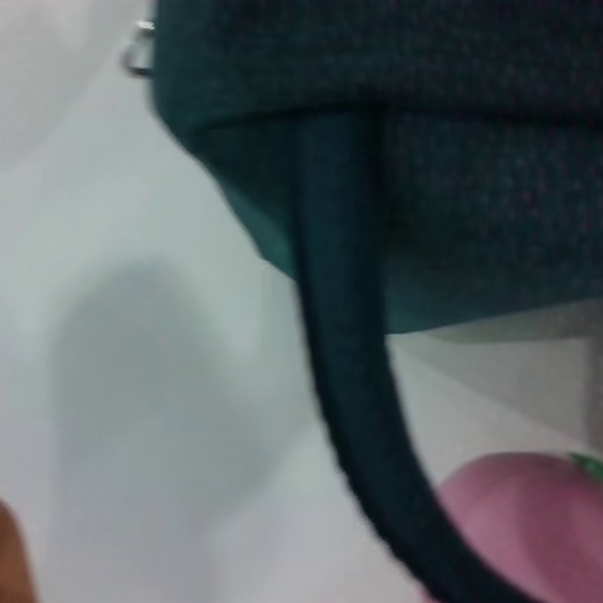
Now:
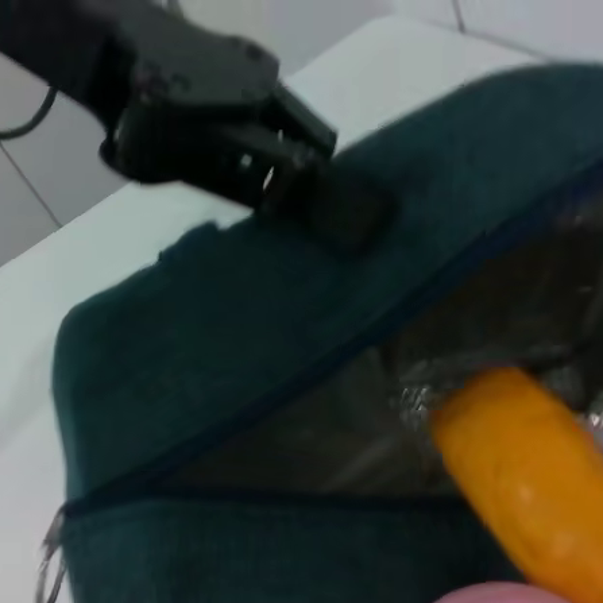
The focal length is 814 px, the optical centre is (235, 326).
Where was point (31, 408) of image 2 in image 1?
[99, 36]
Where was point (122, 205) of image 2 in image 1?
out of view
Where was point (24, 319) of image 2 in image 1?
out of view
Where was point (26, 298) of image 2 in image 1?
out of view
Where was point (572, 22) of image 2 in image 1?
out of view
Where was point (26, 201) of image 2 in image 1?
out of view
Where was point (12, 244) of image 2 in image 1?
out of view
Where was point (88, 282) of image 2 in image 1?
out of view
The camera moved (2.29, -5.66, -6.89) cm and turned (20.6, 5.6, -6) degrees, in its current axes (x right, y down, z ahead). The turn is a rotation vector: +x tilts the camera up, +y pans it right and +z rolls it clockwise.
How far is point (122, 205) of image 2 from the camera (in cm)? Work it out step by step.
Match in image 1: out of view, so can't triangulate
Depth by eye ≈ 70.9 cm
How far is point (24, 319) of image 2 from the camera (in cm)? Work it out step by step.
Match in image 1: out of view, so can't triangulate
Depth by eye ≈ 64.0 cm
